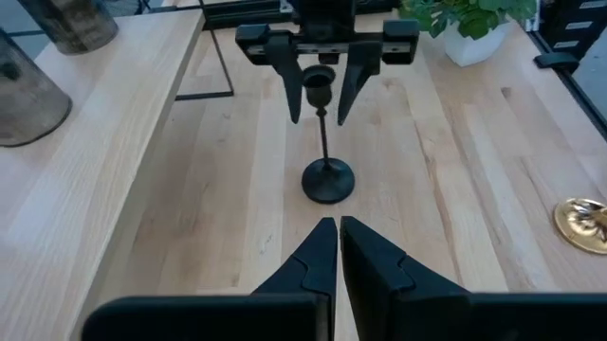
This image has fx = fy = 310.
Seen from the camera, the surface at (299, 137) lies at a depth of 45.4 cm.
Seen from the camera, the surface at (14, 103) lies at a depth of 26.4 cm.
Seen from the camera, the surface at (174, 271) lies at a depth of 35.6 cm.
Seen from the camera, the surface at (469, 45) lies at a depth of 46.5 cm.
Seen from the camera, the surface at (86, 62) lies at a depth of 35.9 cm.
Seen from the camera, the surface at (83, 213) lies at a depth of 23.6 cm.
